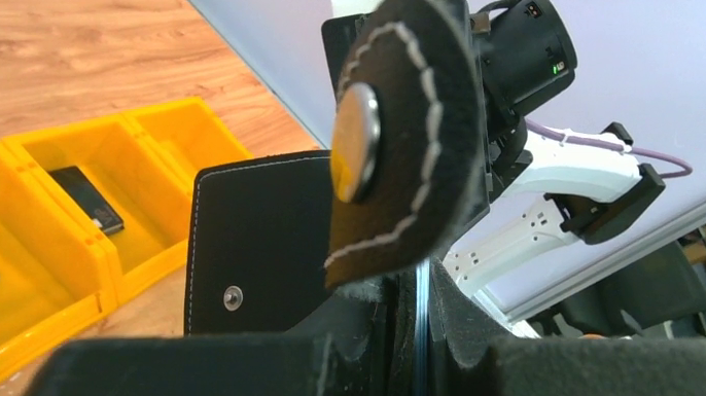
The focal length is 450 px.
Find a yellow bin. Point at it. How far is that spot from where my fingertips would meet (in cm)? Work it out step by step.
Where the fingertips would meet: pixel (412, 259), depth ≈ 14.9 cm
Yellow bin: pixel (99, 145), depth ≈ 50.0 cm
Ahead = object depth - fingertip depth = 50.0 - 14.9 = 35.1 cm
Right of the fingertips ≈ -35.7 cm
Down from the fingertips ≈ -8.5 cm
Total distance = sqrt(ahead^2 + right^2 + down^2) = sqrt(35.1^2 + (-35.7)^2 + (-8.5)^2) = 50.8 cm
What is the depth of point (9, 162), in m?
0.389
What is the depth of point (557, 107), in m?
0.795
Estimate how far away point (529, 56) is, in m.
0.279
